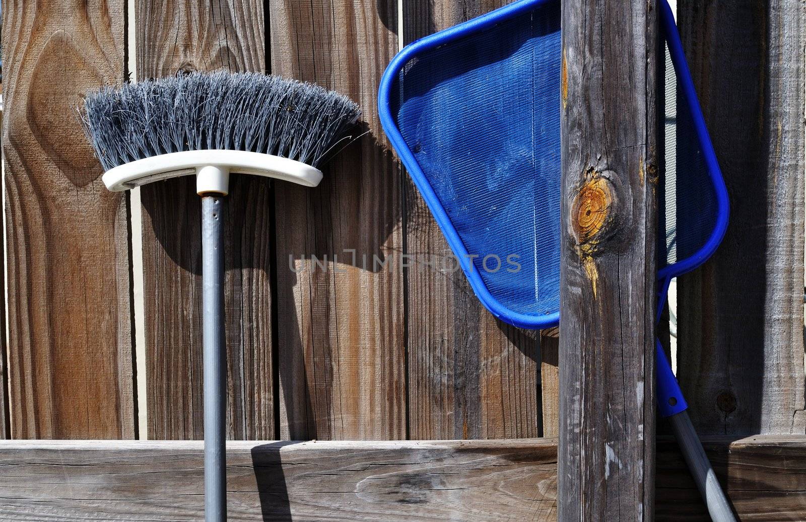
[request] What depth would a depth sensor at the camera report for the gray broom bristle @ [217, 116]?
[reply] It's 83 centimeters away.
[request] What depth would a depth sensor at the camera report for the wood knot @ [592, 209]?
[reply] It's 72 centimeters away.
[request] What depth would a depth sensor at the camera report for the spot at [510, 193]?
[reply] It's 84 centimeters away.
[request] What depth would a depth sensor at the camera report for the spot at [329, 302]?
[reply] It's 88 centimeters away.
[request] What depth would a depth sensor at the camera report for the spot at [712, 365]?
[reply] It's 87 centimeters away.
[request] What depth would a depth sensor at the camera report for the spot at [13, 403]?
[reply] It's 89 centimeters away.
